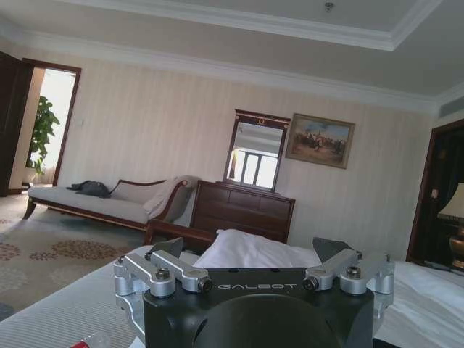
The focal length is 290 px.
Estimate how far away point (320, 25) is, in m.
2.697
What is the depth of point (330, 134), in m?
3.638
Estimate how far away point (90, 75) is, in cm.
396.0
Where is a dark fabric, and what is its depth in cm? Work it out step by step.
Location: (89, 188)
Edges: (71, 185), (109, 191)
Size in pixels = √((109 − 71)² + (191 − 185)²) = 38 px
Physical size ≈ 47.9 cm
Distance from the camera = focal length × physical size / size in pixels = 290 × 47.9 / 38 = 365.6 cm
